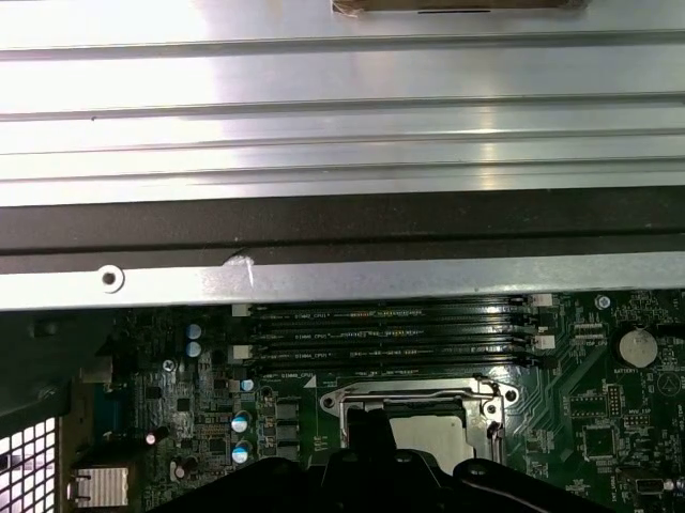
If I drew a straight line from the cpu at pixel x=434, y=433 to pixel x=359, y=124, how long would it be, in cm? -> approx 17.6cm
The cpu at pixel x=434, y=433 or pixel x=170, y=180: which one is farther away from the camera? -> Pixel x=170, y=180, by depth.
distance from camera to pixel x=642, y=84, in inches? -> That's 9.9in.
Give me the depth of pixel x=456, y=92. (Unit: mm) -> Around 252mm.
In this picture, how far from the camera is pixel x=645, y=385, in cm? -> Its depth is about 22.0cm.
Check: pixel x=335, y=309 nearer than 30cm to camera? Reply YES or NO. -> YES
